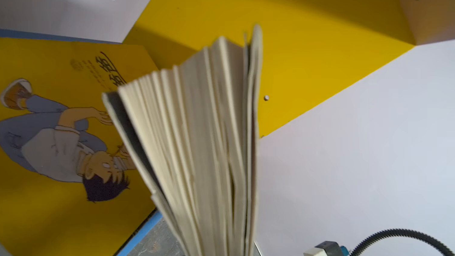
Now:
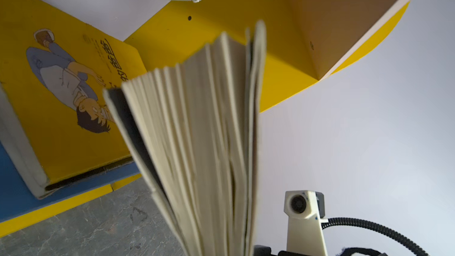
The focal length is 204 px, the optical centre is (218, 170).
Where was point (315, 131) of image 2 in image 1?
[380, 91]
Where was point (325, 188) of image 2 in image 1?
[391, 160]
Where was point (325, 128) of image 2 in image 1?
[394, 85]
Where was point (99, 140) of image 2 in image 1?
[119, 204]
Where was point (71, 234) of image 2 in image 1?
out of view
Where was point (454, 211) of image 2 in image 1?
out of view
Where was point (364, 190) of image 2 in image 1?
[448, 159]
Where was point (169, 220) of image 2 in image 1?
moved
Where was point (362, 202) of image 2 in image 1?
[443, 174]
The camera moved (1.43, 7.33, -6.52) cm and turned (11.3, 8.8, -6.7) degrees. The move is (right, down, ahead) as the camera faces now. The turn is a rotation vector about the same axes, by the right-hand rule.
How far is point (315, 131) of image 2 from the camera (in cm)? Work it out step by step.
In image 1: (380, 91)
Lens distortion: small, but non-square pixels can throw off triangulation
Depth by eye ~ 58.0 cm
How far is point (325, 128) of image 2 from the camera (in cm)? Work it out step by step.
In image 1: (394, 85)
Lens distortion: small, but non-square pixels can throw off triangulation
Depth by eye ~ 57.3 cm
